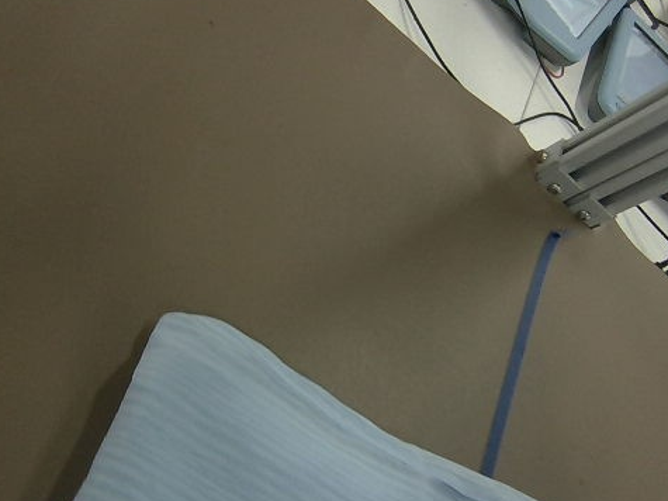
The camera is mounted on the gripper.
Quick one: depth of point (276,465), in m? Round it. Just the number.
0.31
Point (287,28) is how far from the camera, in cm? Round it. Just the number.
42
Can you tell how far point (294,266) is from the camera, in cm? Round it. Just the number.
36
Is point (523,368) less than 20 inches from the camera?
Yes.
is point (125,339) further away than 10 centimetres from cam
Yes.
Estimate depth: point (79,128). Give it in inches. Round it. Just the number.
13
